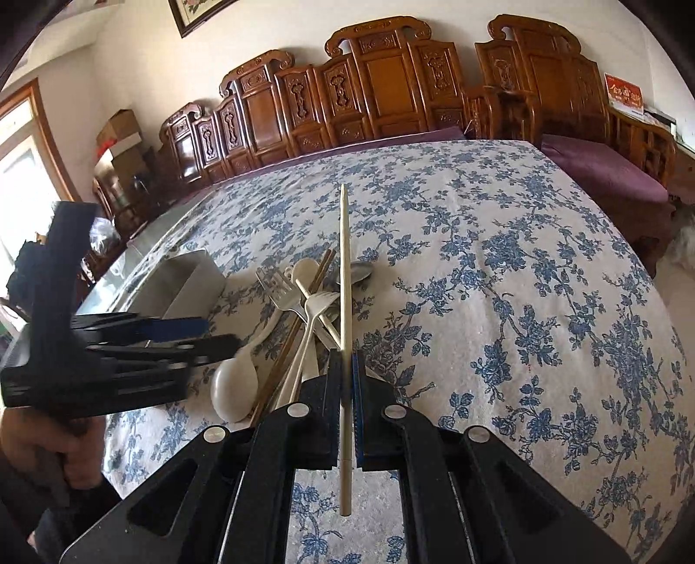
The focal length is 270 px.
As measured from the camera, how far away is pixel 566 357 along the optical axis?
149mm

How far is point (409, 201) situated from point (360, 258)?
5.42 inches

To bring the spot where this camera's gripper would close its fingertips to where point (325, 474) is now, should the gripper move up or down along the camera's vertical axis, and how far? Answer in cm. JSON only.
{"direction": "down", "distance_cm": 8.4}

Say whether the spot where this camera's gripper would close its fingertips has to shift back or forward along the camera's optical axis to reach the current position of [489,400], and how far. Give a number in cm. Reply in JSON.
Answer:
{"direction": "forward", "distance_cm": 2.3}

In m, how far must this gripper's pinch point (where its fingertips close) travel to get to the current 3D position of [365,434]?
0.062

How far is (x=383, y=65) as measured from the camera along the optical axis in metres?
0.907

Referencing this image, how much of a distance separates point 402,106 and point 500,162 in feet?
2.824

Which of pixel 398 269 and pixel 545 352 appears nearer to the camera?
pixel 545 352

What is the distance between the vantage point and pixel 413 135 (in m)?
1.021

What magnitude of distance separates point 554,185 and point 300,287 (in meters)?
0.425

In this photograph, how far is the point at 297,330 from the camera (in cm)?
23.6

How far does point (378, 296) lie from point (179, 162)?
2.031 meters

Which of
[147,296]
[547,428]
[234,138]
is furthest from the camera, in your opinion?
[234,138]

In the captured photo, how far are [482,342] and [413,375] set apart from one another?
60 millimetres

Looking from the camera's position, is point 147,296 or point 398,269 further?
point 147,296

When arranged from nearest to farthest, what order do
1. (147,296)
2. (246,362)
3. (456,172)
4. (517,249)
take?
1. (246,362)
2. (517,249)
3. (147,296)
4. (456,172)

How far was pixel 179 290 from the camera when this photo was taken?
36.8 centimetres

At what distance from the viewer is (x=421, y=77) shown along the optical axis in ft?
2.923

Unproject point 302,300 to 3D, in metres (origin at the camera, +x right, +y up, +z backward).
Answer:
(-0.042, -0.007, -0.259)

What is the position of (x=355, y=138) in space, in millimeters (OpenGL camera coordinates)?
(48, 760, -1161)

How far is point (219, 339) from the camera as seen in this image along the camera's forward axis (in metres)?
0.171

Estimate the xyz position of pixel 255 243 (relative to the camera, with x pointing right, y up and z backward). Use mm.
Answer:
(-144, 79, -404)

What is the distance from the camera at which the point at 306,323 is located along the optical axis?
221 mm

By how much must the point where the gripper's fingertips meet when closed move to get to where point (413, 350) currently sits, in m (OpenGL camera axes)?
(0.051, -0.008, -0.071)

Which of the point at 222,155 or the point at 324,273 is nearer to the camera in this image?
the point at 324,273

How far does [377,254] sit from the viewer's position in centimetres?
29.7

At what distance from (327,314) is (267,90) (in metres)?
1.490
